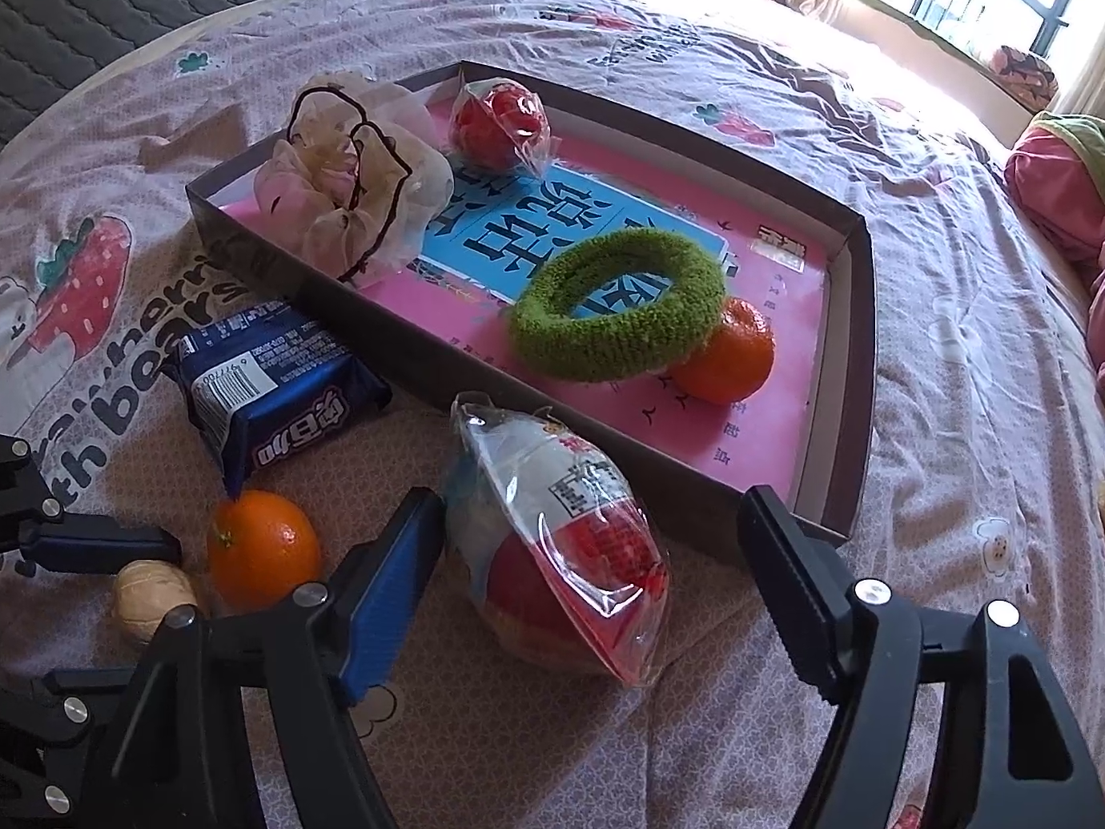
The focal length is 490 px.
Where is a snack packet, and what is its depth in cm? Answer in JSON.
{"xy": [551, 539], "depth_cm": 9.4}
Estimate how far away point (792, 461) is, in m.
0.16
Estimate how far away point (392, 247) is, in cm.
17.0
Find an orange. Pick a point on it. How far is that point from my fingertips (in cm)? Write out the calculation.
Where the fingertips would meet: at (597, 500), depth ≈ 12.9 cm
Orange: at (725, 369), depth ≈ 15.9 cm
Ahead = object depth - fingertip depth = 15.9 - 12.9 = 3.0 cm
Right of the fingertips ≈ 4.2 cm
Down from the fingertips ≈ -3.5 cm
Total distance = √(ahead² + right² + down²) = √(3.0² + 4.2² + (-3.5)²) = 6.2 cm
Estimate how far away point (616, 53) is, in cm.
42.7
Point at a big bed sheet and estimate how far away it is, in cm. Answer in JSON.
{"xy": [978, 506], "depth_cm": 17.7}
